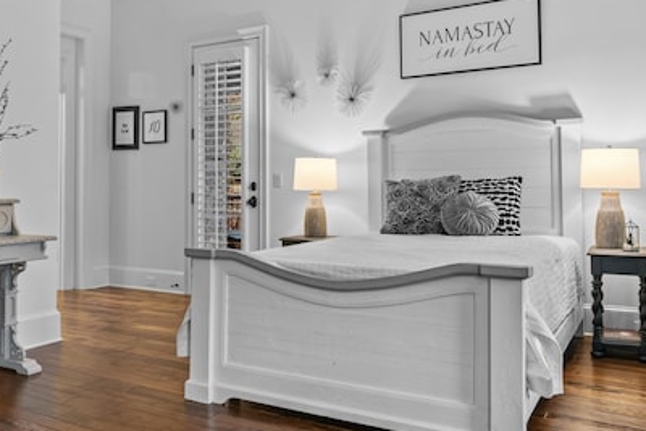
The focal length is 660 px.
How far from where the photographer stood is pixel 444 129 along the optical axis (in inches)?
178

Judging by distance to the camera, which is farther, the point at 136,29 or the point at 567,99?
the point at 136,29

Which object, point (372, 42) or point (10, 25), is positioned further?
point (372, 42)

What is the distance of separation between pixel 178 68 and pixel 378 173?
7.43 ft

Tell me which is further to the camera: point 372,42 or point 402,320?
point 372,42

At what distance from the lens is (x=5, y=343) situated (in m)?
3.51

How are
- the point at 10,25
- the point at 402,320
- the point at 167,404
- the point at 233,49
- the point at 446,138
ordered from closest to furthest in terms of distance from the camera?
the point at 402,320 → the point at 167,404 → the point at 10,25 → the point at 446,138 → the point at 233,49

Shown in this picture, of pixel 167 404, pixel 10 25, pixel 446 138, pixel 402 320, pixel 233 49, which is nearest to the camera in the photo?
pixel 402 320

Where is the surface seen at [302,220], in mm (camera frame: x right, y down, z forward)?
(-158, 35, 5250)

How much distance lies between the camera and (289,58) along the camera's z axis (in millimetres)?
5271

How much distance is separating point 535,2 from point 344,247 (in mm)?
2267

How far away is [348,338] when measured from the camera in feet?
8.49

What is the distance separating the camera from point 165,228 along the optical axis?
5974 millimetres

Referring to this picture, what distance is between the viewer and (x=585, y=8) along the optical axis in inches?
163

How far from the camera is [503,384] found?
2.25 metres

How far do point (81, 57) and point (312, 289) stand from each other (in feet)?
14.2

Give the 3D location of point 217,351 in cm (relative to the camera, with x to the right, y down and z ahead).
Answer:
(-46, 59, 291)

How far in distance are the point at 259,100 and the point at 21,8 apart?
6.60 feet

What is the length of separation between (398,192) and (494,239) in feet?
2.64

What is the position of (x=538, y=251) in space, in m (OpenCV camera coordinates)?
(1.05, 0.17, 3.19)

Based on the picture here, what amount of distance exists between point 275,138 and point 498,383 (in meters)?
3.48

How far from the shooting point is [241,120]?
5514mm

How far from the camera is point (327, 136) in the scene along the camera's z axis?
5.13 metres
